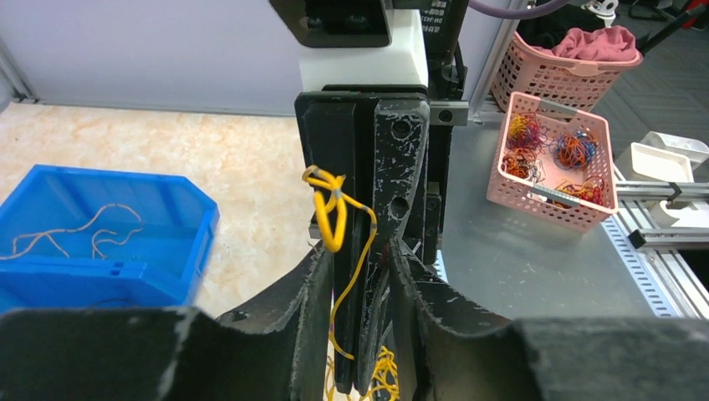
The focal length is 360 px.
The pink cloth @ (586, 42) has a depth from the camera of 32.5 inches.
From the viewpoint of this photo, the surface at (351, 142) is 6.0 inches away.
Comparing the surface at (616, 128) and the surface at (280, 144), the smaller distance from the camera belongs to the surface at (280, 144).
